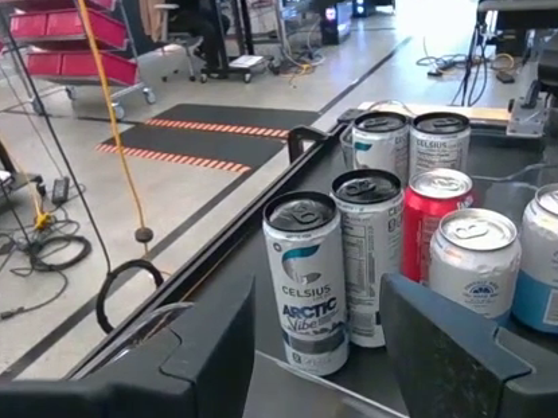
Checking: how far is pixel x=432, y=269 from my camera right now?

0.332 metres or so.

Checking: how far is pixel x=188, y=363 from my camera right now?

0.062 metres or so.

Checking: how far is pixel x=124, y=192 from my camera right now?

2.657 metres or so.

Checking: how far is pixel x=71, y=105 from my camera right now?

4.499 metres or so.

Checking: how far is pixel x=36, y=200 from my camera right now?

2.669 metres or so.

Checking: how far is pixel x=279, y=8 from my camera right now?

4.693 metres or so.

